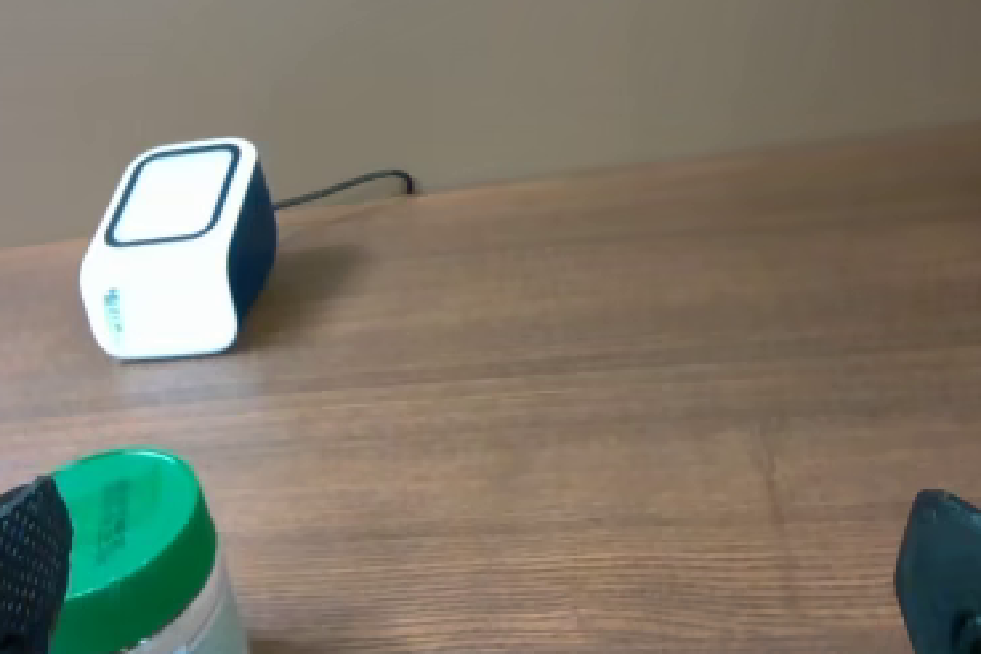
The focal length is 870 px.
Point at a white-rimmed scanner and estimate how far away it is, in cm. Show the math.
Location: (176, 267)
Edge pixels: (89, 248), (275, 248)
Apparent size = 275 - 89 = 186 px
Real size ≈ 10.6 cm
Distance from the camera = focal length × real size / apparent size = 870 × 10.6 / 186 = 49.6 cm
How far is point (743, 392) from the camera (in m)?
0.385
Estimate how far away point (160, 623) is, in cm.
23.8
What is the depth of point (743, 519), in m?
0.320
